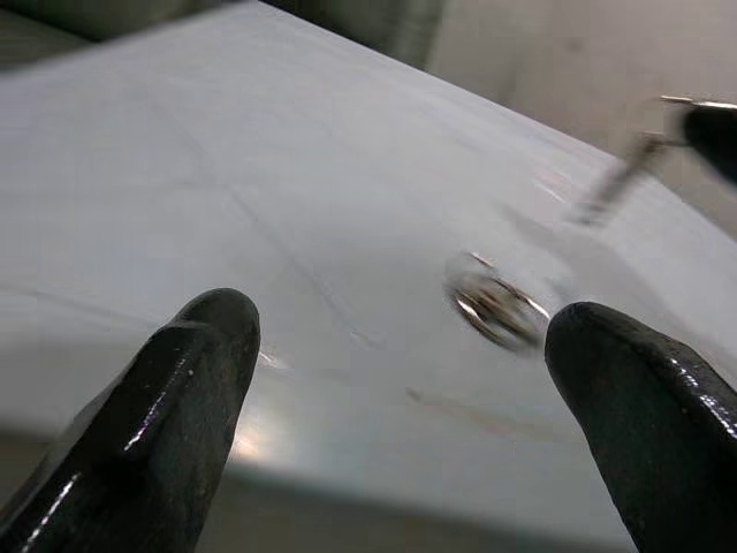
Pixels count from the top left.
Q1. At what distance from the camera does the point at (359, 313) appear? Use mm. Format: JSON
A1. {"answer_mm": 163}

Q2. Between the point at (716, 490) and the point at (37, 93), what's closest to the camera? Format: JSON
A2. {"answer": "point at (716, 490)"}

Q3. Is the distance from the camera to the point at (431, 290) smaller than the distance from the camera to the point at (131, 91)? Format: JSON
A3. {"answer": true}

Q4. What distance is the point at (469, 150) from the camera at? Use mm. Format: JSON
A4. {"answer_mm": 429}

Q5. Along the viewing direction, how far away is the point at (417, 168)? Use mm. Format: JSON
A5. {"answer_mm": 326}

